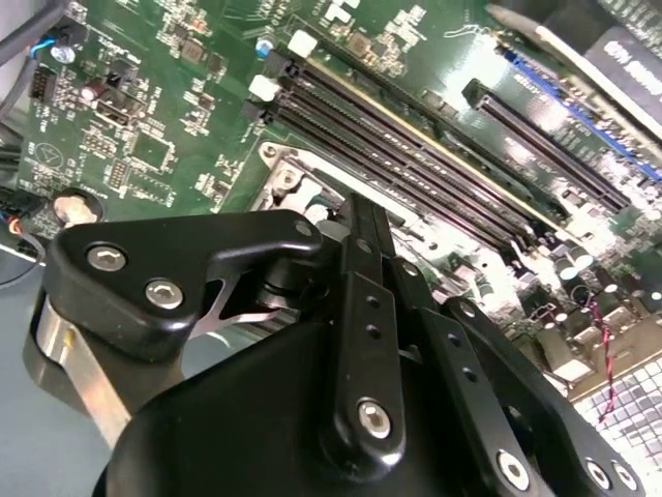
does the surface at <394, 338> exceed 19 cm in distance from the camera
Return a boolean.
False
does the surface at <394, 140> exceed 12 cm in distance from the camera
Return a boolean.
True
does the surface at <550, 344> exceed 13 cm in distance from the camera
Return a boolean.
True
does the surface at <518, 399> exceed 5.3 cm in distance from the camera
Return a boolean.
True
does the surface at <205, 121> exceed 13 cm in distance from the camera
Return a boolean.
True
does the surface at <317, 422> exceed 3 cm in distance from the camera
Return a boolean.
True
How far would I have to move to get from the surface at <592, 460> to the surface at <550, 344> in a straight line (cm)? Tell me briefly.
17.7 cm
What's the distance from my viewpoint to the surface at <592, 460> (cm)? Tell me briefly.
7.8 cm, roughly.
